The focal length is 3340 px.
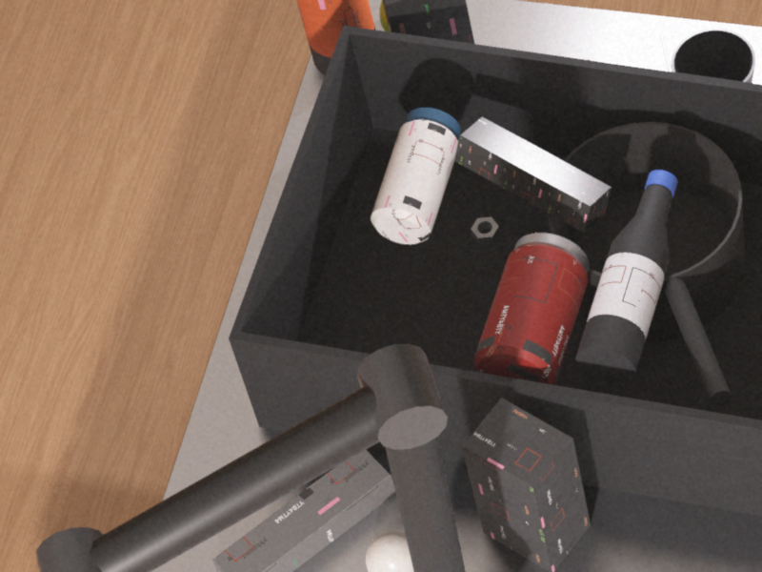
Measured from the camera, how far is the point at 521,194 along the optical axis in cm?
341.1

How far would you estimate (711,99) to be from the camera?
11.263 ft

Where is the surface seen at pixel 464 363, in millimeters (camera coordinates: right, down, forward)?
(87, 81, 3468)

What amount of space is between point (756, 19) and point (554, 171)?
121.2 cm

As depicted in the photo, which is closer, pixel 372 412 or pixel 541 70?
pixel 372 412

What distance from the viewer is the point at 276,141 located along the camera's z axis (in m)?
4.546

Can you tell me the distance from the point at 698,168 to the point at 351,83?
0.380 m

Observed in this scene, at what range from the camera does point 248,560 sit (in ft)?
10.946

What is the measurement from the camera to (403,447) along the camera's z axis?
9.328 feet

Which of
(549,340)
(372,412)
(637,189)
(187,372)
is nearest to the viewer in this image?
(372,412)

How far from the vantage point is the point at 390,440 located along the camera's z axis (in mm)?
2829

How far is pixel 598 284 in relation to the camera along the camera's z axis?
338.2 cm

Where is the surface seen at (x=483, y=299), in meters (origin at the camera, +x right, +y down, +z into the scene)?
(0.108, 0.015, 3.509)

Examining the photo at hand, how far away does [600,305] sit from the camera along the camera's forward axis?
10.749 feet

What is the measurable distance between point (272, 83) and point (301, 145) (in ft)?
3.822

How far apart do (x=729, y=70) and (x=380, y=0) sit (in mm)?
419

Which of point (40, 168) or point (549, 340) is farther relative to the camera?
point (40, 168)

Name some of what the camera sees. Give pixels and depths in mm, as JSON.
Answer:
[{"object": "nut", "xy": [483, 225], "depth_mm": 3554}]
